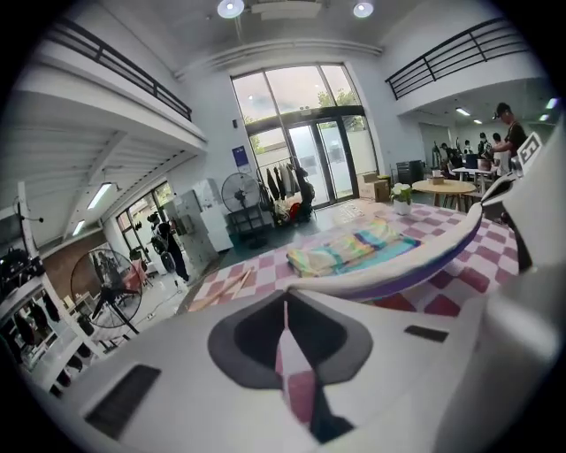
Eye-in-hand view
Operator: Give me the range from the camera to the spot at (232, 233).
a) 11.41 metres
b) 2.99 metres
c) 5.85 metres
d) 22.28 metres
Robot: b
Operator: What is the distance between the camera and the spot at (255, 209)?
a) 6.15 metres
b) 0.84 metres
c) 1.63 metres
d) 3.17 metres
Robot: d
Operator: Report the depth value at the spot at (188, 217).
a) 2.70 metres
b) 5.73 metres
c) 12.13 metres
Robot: a
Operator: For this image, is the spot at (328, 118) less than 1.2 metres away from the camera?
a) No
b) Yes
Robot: a
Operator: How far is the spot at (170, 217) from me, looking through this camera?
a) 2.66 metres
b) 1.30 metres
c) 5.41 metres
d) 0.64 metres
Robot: a
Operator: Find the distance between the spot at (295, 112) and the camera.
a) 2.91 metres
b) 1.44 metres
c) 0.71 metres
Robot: a
